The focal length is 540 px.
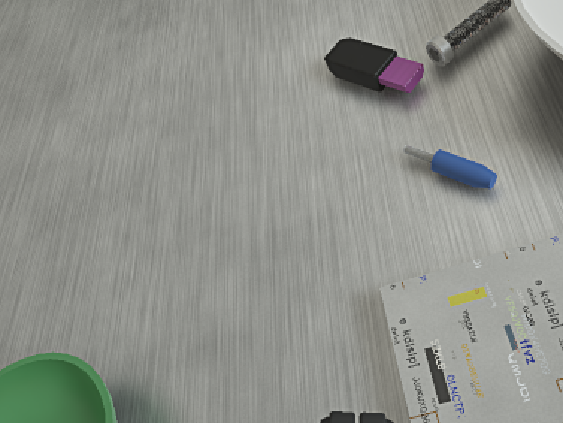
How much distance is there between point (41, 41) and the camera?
0.468 metres

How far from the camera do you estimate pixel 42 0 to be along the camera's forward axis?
50.9 cm

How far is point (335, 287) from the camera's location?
0.780ft

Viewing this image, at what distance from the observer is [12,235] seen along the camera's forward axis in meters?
0.344

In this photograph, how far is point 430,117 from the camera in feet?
0.883

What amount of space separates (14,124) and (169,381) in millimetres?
257

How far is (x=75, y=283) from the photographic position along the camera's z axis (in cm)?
30.2

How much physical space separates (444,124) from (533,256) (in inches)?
3.57

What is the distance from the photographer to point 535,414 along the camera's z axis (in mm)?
169

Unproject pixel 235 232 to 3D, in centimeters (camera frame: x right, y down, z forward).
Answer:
(-2.3, 1.1, 27.8)

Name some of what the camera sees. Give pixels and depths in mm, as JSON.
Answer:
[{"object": "plug", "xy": [456, 168], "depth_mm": 235}]

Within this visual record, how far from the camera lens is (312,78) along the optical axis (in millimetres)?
319

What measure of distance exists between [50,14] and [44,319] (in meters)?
0.304

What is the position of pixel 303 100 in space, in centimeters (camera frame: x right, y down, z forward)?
(1.4, -6.3, 31.2)
